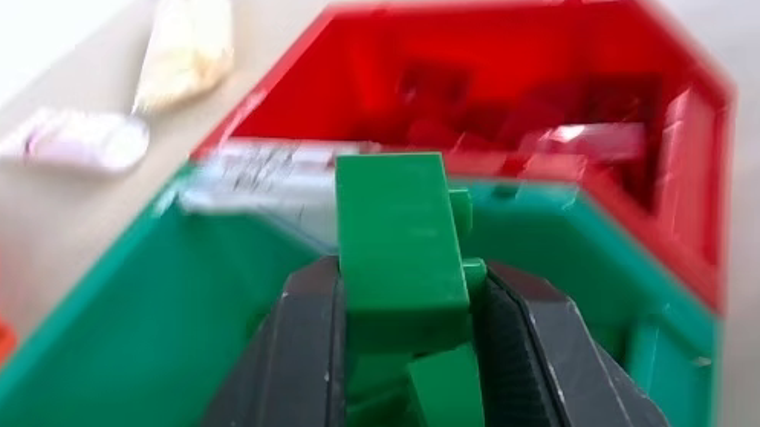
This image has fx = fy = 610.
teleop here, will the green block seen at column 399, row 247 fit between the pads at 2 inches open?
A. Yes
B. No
A
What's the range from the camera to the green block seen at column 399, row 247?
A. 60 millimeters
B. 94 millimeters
B
